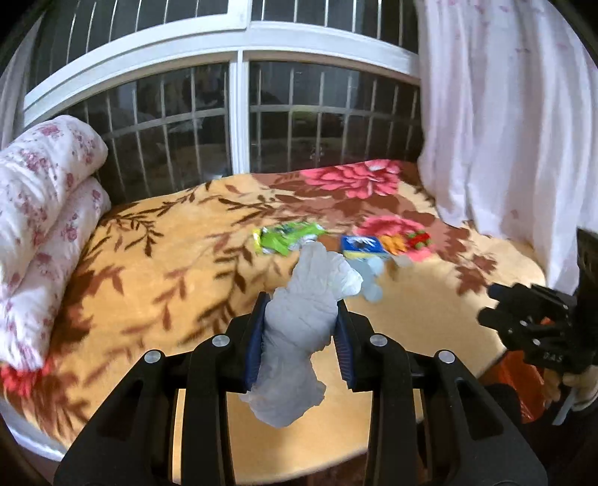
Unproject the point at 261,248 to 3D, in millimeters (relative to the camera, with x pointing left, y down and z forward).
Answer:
(70, 9, 406)

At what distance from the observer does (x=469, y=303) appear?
310mm

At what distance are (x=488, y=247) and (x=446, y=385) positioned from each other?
650 millimetres

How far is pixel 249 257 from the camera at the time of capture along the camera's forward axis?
41.2cm

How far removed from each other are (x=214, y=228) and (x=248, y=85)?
412 millimetres

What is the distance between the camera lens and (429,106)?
0.517 m

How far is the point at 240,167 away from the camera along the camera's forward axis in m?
0.642

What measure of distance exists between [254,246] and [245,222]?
0.092 m

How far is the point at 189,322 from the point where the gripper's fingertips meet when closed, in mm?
242

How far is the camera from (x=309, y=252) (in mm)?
118

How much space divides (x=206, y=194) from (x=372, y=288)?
1.595 feet

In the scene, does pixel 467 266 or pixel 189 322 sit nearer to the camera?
pixel 189 322

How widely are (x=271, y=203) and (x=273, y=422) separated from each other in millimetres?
528

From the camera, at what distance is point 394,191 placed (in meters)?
0.677

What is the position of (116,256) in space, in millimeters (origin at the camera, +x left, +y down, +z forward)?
(380, 27, 363)

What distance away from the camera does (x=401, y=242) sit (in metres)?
0.448

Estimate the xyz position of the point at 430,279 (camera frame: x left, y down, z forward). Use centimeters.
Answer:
(-24.8, 7.0, 38.7)

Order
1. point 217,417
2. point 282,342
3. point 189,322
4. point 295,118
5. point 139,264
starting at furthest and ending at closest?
point 295,118, point 139,264, point 189,322, point 282,342, point 217,417

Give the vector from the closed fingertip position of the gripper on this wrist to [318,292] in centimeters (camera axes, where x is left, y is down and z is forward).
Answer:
(-0.8, -1.2, -2.8)

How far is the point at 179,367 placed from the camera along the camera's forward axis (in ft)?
0.216

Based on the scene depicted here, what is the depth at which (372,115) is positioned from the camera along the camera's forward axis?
2.573 ft

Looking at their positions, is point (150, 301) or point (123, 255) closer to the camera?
point (150, 301)

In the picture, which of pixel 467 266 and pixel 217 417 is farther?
pixel 467 266

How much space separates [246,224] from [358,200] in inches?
12.44

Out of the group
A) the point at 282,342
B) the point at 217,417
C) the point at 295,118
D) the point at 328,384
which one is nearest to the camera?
the point at 217,417

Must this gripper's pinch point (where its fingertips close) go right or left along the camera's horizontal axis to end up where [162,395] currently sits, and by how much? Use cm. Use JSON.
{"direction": "left", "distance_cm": 4.5}

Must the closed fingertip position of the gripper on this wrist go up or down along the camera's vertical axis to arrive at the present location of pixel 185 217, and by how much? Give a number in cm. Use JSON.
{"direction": "up", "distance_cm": 9.6}
